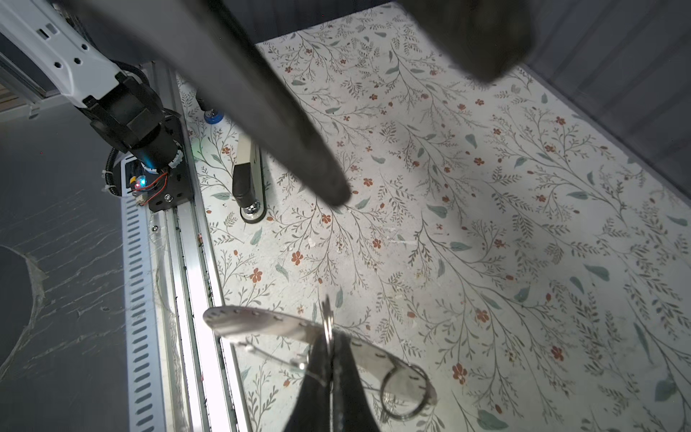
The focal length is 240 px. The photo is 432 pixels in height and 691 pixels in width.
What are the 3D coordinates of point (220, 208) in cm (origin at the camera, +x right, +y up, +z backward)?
(-18.8, 0.3, -40.7)

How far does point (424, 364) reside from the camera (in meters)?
0.301

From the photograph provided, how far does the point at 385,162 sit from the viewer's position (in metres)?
0.435

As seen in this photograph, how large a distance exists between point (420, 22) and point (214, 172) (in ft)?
1.490

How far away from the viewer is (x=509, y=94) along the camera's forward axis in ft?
1.625

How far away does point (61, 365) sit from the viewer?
1.032ft

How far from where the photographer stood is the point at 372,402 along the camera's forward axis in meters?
0.288

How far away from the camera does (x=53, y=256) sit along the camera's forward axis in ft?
1.244

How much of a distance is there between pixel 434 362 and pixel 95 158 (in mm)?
658

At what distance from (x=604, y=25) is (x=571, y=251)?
0.388 metres

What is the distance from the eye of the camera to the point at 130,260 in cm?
37.2

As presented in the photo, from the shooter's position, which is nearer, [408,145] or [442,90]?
[408,145]

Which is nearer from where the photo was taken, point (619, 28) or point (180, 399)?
point (180, 399)

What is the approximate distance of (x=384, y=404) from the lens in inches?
11.24

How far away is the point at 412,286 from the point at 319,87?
0.421 m

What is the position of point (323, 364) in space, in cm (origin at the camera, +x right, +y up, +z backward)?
(-0.3, -4.5, -7.5)

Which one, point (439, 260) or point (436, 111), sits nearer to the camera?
point (439, 260)
